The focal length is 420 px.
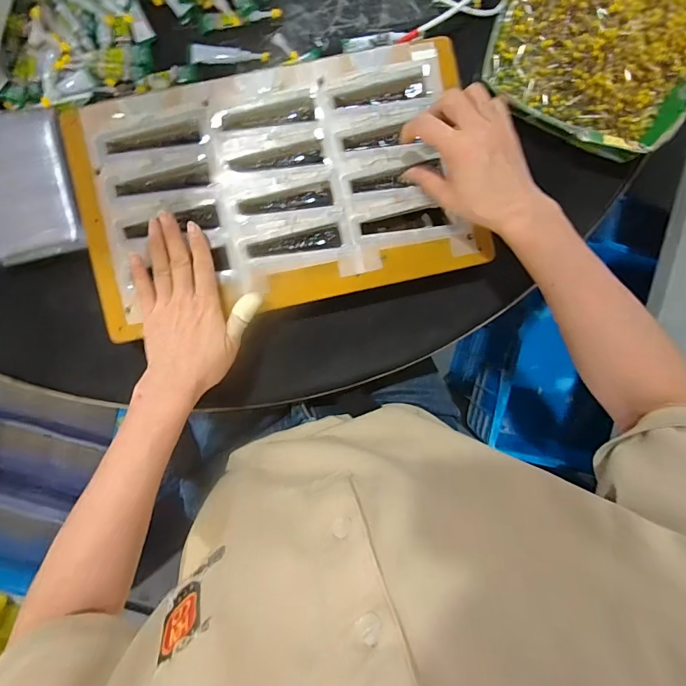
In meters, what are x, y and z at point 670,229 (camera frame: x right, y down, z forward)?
(0.375, -0.136, 0.492)

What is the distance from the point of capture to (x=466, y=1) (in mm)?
402

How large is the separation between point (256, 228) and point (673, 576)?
0.374 metres

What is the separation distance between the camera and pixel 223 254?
1.302ft

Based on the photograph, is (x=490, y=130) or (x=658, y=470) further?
(x=490, y=130)

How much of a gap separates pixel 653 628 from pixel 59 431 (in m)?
0.723

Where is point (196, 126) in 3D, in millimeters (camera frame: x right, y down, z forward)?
(-144, -213, 386)

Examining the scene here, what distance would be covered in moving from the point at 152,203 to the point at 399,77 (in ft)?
0.893

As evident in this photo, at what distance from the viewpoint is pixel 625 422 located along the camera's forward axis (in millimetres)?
360

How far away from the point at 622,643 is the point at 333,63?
456 mm

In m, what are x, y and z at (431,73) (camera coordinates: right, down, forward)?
(0.085, -0.264, 0.390)

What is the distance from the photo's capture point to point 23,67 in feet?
1.242

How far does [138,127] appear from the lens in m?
0.377

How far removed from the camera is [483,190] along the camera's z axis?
34.4 centimetres

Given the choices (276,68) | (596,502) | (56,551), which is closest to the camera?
(596,502)

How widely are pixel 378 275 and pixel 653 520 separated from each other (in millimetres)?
275

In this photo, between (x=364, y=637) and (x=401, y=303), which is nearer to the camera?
(x=364, y=637)

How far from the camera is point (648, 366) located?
0.339 m

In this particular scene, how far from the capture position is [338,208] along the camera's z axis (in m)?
0.403

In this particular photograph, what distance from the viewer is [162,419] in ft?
1.134

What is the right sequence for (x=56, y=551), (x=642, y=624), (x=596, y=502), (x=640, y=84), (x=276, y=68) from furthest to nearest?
(x=640, y=84), (x=276, y=68), (x=56, y=551), (x=596, y=502), (x=642, y=624)

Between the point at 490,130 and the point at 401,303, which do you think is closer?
the point at 490,130

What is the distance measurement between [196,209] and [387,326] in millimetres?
228
